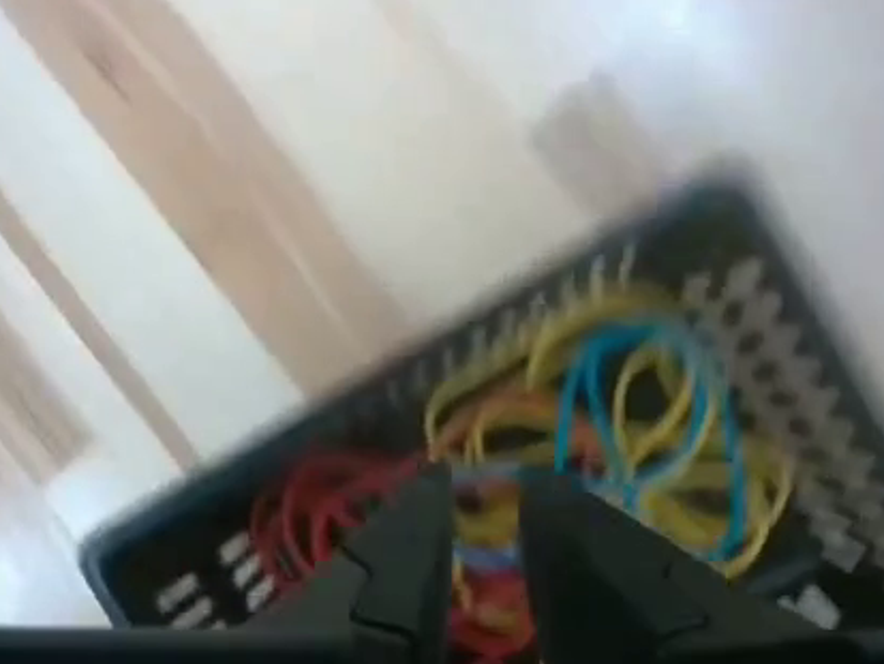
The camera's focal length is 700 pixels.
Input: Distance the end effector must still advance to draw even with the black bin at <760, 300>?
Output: Close to 1.3 in.
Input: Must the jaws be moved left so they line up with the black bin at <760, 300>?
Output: Nope.
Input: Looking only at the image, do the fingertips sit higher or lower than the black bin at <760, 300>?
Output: The fingertips are lower in the image.
